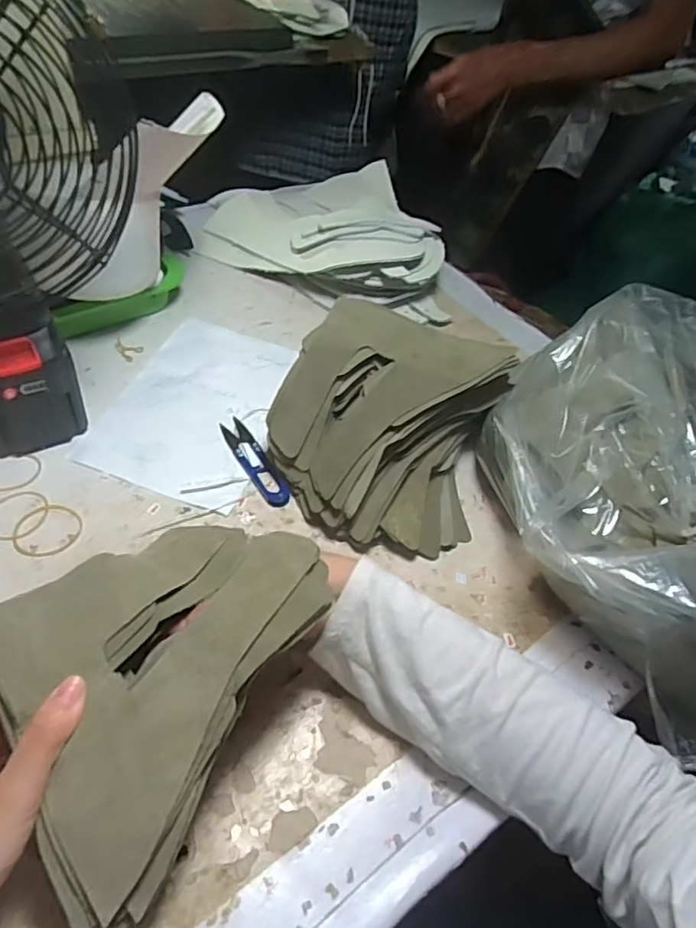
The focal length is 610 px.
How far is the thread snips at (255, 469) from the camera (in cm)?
51.8
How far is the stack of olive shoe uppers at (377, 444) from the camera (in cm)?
48.7
